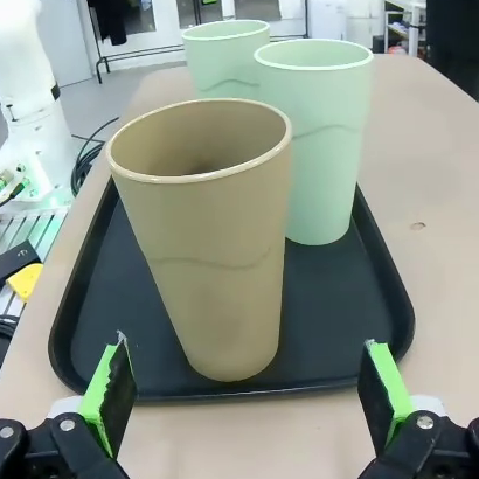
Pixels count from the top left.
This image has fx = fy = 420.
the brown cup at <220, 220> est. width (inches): 2.7
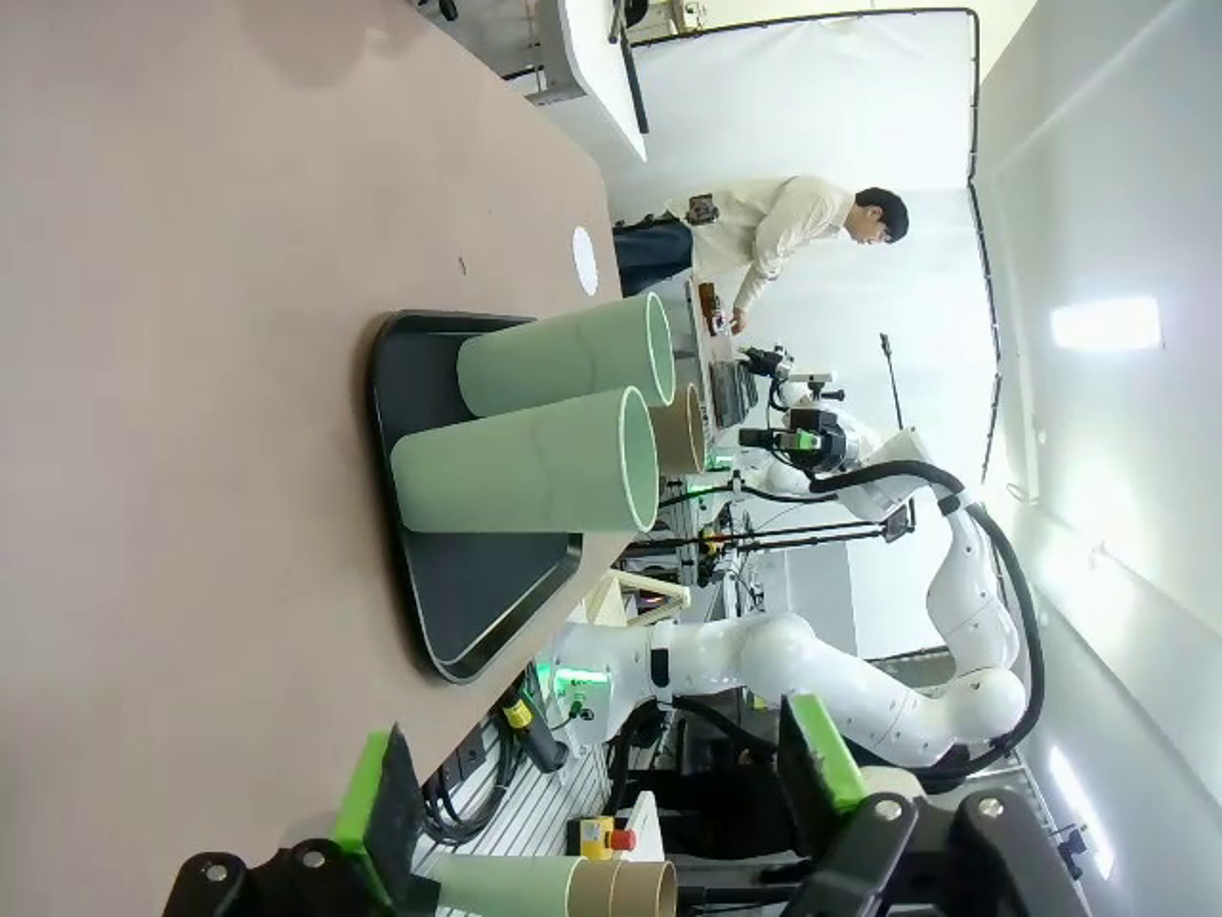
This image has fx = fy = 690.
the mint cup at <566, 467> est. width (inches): 2.8
